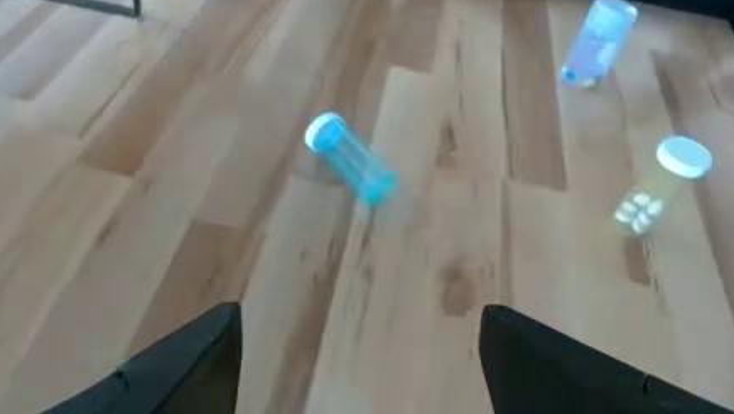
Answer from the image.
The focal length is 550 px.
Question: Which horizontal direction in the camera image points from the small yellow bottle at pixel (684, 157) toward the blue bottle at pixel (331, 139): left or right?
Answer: left

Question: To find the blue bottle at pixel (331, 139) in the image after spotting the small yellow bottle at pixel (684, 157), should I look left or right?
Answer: left

